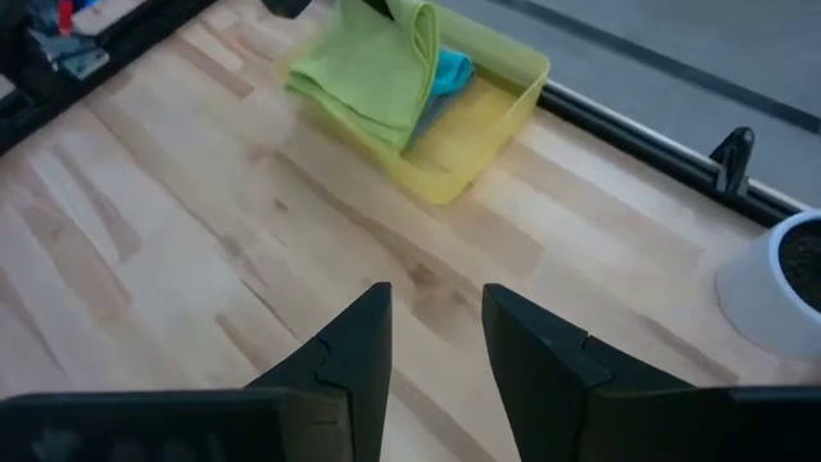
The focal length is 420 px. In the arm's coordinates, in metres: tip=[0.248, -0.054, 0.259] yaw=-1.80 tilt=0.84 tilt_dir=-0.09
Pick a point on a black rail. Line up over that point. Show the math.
Black rail: pixel (642, 128)
Going straight down, the gripper lands at: (472, 397)
Error right in the picture ~ 0.194 m
Error up in the picture ~ 0.258 m
Picture right, in the arm's axes = (cos(yaw), sin(yaw)) = (cos(-1.80), sin(-1.80)) = (-0.227, -0.974)
Picture up, in the arm's axes = (-sin(yaw), cos(yaw)) = (0.974, -0.227)
Move = error right * picture right + error up * picture up = 0.194 * (-0.227, -0.974) + 0.258 * (0.974, -0.227) = (0.207, -0.248) m
Target = tip + move = (0.248, -0.054) + (0.207, -0.248) = (0.455, -0.302) m
Distance to move = sqrt(0.207**2 + (-0.248)**2) = 0.323 m
Lined up to begin with (within 0.02 m)? 0.323 >= 0.02, so no
